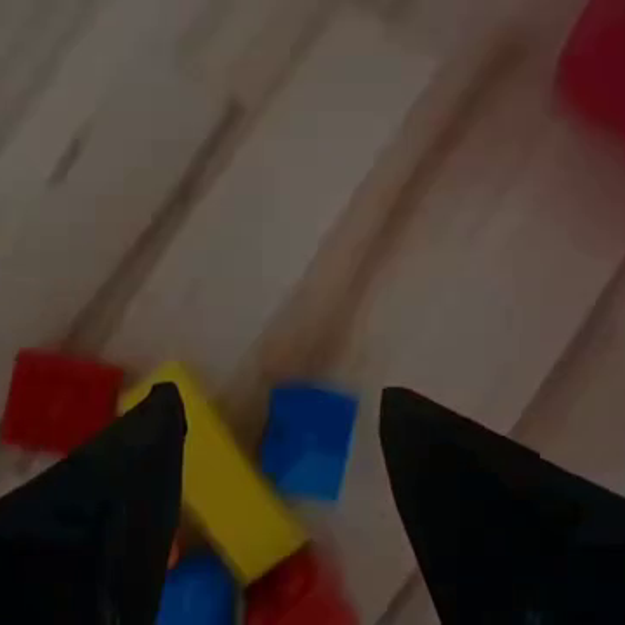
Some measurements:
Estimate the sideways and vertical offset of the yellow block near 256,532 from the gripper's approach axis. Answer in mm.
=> left by 5 millimeters, down by 73 millimeters
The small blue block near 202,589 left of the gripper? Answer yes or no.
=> yes
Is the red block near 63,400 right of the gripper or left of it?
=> left
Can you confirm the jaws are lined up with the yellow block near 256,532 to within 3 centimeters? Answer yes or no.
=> no
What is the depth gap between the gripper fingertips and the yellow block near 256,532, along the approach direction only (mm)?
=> 52 millimeters
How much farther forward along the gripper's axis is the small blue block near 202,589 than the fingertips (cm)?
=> 3.9 centimeters
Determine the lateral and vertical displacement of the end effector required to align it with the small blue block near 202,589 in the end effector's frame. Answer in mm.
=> left by 22 millimeters, down by 85 millimeters
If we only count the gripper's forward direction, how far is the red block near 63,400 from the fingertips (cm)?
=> 6.4 centimeters
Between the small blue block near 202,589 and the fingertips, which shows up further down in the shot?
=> the small blue block near 202,589
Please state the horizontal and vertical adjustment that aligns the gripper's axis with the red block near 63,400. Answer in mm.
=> left by 67 millimeters, down by 31 millimeters
